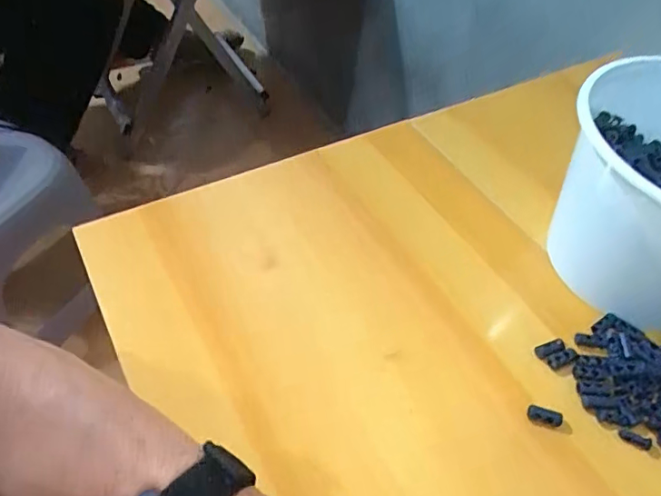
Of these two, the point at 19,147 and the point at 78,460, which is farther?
the point at 19,147

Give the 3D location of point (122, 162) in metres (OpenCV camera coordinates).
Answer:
(-0.498, -0.205, 1.237)

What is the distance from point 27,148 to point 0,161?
0.04m

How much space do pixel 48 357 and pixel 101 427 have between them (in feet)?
0.15

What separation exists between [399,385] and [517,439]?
0.07 m

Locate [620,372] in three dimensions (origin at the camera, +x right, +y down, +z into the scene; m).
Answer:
(0.173, 0.074, 0.308)

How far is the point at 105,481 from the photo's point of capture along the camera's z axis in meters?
0.21

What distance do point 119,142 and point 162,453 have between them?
45.25 inches

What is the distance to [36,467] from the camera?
20.5 centimetres

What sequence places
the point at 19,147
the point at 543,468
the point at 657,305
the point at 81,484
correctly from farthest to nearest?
the point at 19,147 > the point at 657,305 > the point at 543,468 > the point at 81,484

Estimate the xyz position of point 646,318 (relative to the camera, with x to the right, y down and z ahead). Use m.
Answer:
(0.203, 0.045, 0.332)

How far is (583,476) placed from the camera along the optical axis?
277mm

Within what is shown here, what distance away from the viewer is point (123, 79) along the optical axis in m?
1.50

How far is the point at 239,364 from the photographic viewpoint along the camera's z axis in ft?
1.02

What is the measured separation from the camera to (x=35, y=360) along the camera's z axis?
229mm

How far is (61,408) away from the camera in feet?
0.70

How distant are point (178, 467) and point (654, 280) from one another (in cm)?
29.2

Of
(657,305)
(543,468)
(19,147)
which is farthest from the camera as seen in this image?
(19,147)

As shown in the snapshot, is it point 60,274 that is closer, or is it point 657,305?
point 657,305

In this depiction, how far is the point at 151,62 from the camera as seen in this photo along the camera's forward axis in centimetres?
127.3

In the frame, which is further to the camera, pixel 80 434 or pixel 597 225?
pixel 597 225

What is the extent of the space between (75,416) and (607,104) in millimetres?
354

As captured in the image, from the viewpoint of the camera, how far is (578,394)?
0.30 meters
